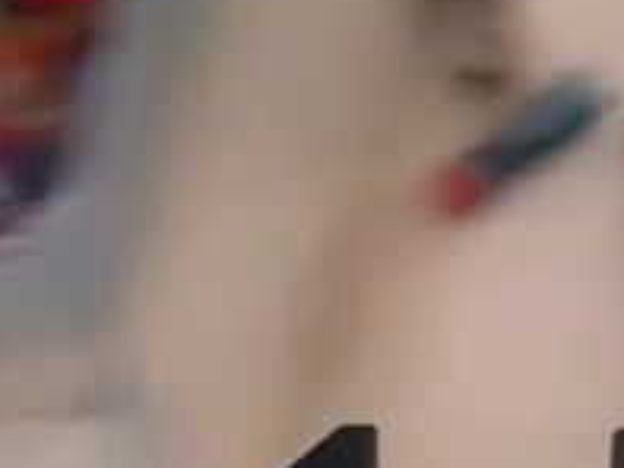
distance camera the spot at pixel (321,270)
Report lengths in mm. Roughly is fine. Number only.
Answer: 348
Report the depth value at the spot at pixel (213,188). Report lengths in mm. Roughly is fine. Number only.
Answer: 365
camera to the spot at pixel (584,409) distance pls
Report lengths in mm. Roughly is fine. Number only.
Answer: 318
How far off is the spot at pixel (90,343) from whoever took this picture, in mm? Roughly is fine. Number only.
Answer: 350
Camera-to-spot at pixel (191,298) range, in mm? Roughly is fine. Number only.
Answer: 351
